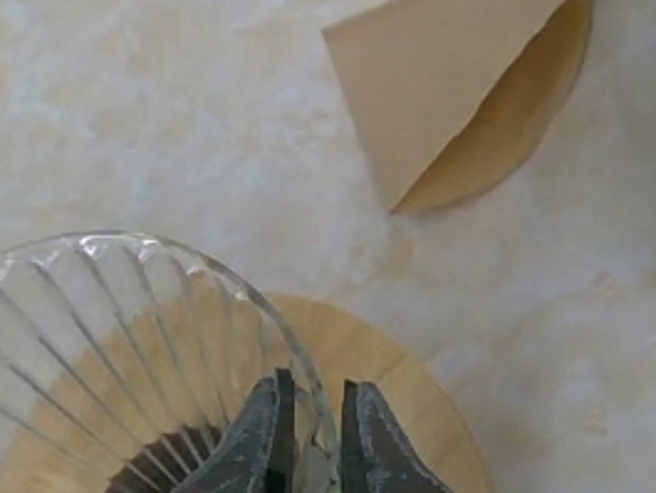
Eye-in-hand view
### In three-dimensional space, how far apart are the coffee filter at (x=456, y=78) and the point at (x=498, y=13) (centimetres)?
Around 3.6 cm.

### how much further is the coffee filter at (x=456, y=78) than the point at (x=194, y=427) from the cam
(Unit: centimetres)
Around 16.3 cm.

### How far into the scene is the point at (x=273, y=90), counting from the camera (centimetres)?
Around 42.5 cm.

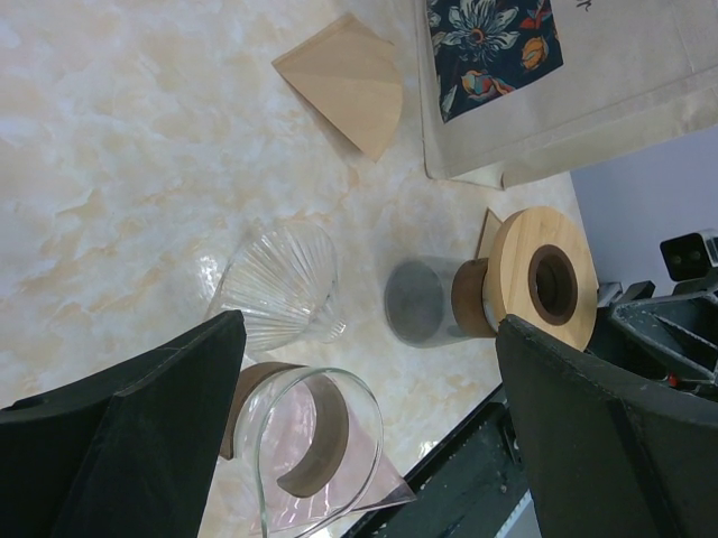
### In three-dimensional space, how far apart are the wooden collar at (x=314, y=448) and the point at (x=8, y=262) (centimetres)?
Around 20.0 cm.

### how much further is the point at (x=309, y=108) than the wooden collar at (x=314, y=448) from the cam
(Unit: centimetres)
Around 12.5 cm.

### How far into the scene is the point at (x=582, y=82), counting from the camera (centimetres)?
Around 35.1 cm.

